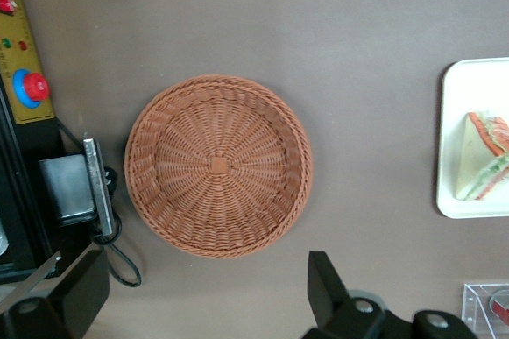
Q1. Estimate how much forward motion is left before the fingertips draw level with the round reddish-brown wicker basket at (219, 152). Round it.
A1. 16 inches

